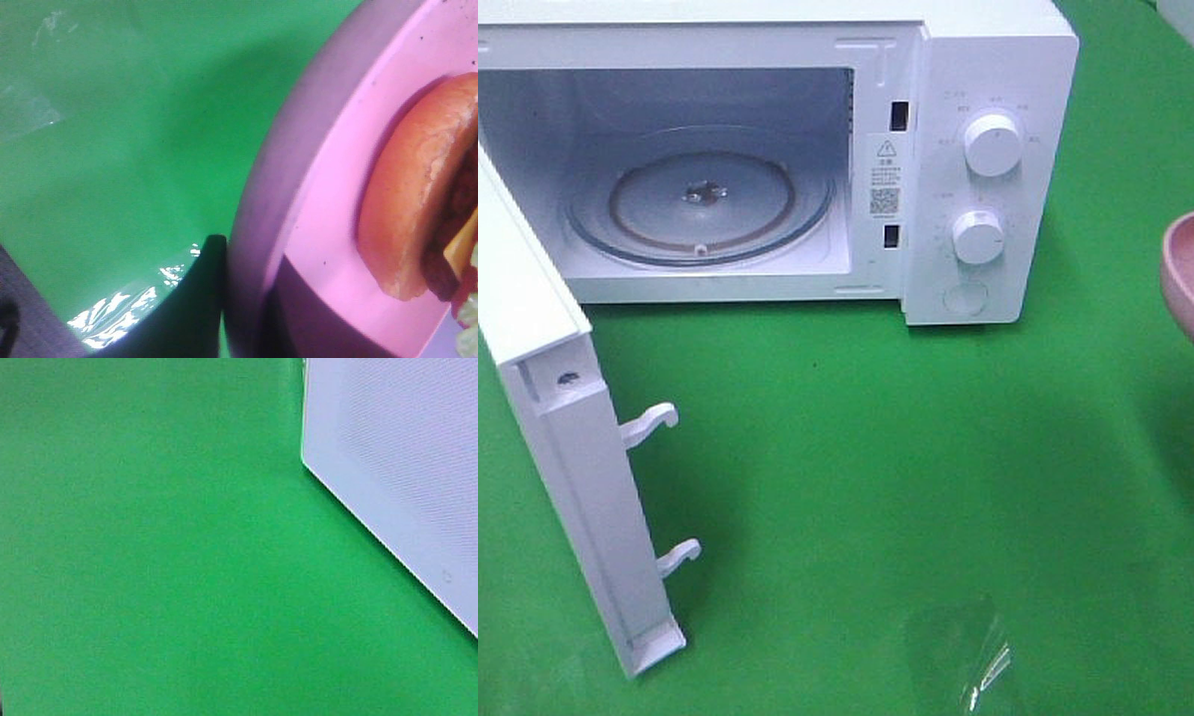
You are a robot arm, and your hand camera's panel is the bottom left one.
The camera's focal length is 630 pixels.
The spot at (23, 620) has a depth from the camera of 17.4 inches.
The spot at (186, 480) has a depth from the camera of 21.0 inches.
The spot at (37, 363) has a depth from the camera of 26.5 inches.
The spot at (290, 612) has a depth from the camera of 17.0 inches.
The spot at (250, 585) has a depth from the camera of 17.8 inches.
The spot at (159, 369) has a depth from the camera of 25.7 inches.
